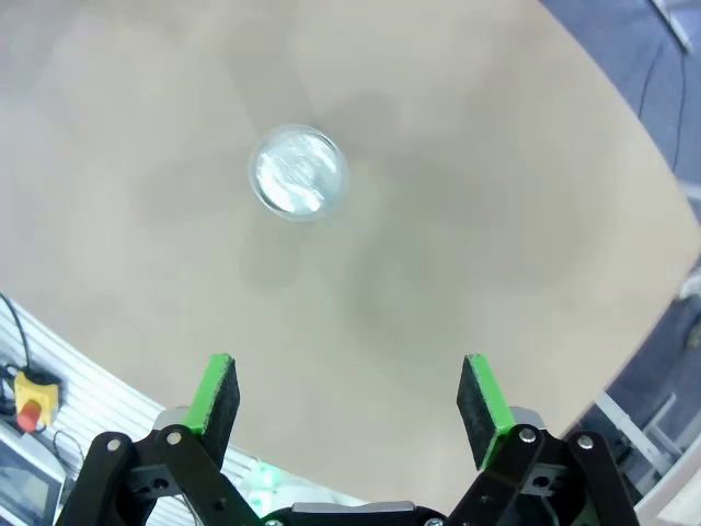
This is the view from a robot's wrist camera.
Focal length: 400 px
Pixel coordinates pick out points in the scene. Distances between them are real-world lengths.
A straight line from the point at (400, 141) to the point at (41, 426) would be 32.7 inches long.
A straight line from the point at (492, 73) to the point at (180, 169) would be 12.1 inches long.
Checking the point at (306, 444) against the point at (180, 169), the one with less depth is the point at (180, 169).
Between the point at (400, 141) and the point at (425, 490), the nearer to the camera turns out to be the point at (400, 141).
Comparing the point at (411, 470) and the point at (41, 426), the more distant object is the point at (41, 426).
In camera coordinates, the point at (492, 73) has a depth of 13.1 inches.
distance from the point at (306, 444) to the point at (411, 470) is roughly 5.9 inches
